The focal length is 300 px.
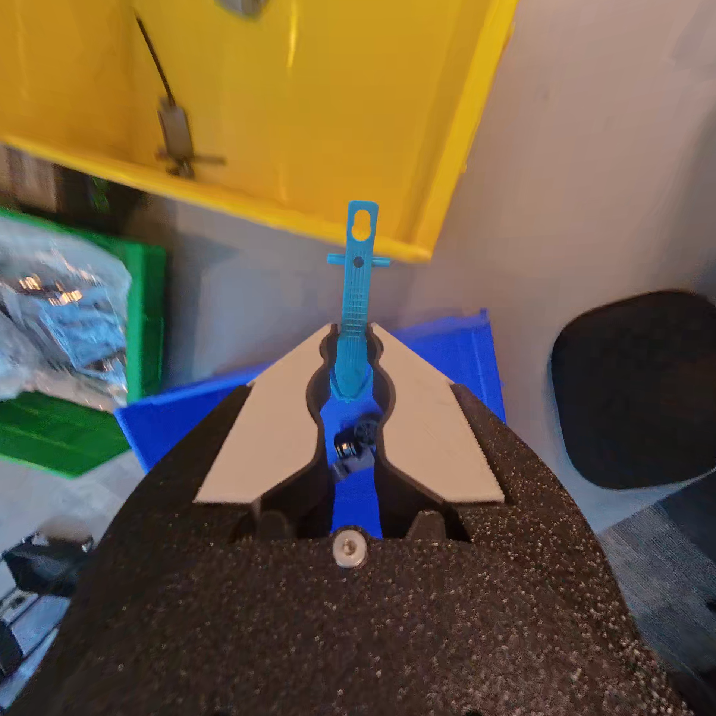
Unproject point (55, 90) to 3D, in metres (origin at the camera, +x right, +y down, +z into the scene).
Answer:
(-0.209, -0.185, 0.207)

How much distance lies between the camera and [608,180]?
23.4 centimetres

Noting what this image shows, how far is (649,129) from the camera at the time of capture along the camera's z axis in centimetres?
22.1

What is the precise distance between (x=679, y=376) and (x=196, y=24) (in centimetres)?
48.0

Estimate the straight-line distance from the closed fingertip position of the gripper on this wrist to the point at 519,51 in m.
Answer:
0.247

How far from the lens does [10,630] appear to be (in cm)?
117.6

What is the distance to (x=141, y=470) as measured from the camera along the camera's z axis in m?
1.296

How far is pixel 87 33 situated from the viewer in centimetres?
21.4

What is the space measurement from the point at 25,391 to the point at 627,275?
60.1cm

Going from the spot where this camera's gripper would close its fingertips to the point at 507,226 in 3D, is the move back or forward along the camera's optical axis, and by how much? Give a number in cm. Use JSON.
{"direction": "forward", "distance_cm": 9.9}

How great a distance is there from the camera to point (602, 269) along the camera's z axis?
25.2 cm

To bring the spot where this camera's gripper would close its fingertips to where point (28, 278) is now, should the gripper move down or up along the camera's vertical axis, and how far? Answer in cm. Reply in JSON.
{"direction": "up", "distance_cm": 5.5}

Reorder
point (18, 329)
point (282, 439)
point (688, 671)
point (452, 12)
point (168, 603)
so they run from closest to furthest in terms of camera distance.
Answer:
point (168, 603) < point (282, 439) < point (452, 12) < point (18, 329) < point (688, 671)

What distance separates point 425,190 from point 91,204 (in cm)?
28.1

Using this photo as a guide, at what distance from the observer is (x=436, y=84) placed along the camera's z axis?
22.8cm

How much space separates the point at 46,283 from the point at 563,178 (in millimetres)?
445

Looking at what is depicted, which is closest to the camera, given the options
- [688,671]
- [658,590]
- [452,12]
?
[452,12]

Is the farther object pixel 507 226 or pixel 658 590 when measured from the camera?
pixel 658 590

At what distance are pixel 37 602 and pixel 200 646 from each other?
2.223 metres

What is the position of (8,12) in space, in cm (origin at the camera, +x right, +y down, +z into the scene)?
(-20.7, -20.5, 17.8)

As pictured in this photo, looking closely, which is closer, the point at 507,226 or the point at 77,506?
the point at 507,226

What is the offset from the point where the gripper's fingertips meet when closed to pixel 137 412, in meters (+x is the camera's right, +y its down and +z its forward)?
(-0.180, 0.059, 0.093)

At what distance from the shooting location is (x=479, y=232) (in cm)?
25.6

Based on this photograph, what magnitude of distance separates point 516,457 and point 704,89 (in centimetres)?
32.5

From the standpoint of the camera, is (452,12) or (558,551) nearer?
(558,551)

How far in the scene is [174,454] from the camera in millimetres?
73

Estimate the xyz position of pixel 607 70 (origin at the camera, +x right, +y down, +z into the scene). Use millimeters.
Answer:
(178, -205, 215)
